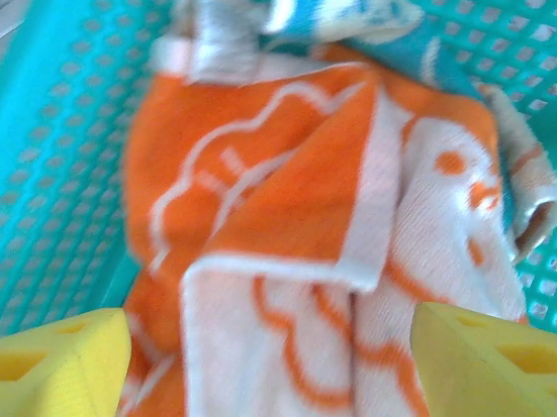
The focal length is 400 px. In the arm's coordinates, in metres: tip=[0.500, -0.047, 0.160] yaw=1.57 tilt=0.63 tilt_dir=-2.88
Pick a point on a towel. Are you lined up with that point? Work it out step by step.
Towel: at (310, 197)
Spot straight below the gripper: (301, 287)
Gap right in the image ≈ 0.005 m
Gap up in the image ≈ 0.037 m
Image right, in the arm's axes = (cos(yaw), sin(yaw)) = (cos(1.57), sin(1.57)) = (0.001, 1.000)
Image up, in the arm's axes = (-sin(yaw), cos(yaw)) = (-1.000, 0.001)
Move = gap right × image right + gap up × image up = 0.005 × (0.001, 1.000) + 0.037 × (-1.000, 0.001) = (-0.037, 0.005) m
Goal = tip + move = (0.500, -0.047) + (-0.037, 0.005) = (0.463, -0.042) m
Distance to move = √((-0.037)² + 0.005²) = 0.037 m
Lined up (within 0.02 m)? 0.037 ≥ 0.02, so no
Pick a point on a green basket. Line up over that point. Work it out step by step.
Green basket: at (34, 250)
Spot straight below the gripper: (301, 287)
Gap right in the image ≈ -0.137 m
Gap up in the image ≈ 0.016 m
Image right, in the arm's axes = (cos(yaw), sin(yaw)) = (cos(1.57), sin(1.57)) = (0.001, 1.000)
Image up, in the arm's axes = (-sin(yaw), cos(yaw)) = (-1.000, 0.001)
Move = gap right × image right + gap up × image up = -0.137 × (0.001, 1.000) + 0.016 × (-1.000, 0.001) = (-0.016, -0.137) m
Goal = tip + move = (0.500, -0.047) + (-0.016, -0.137) = (0.484, -0.184) m
Distance to move = √((-0.016)² + (-0.137)²) = 0.138 m
Lined up already (within 0.02 m)? 0.138 ≥ 0.02, so no
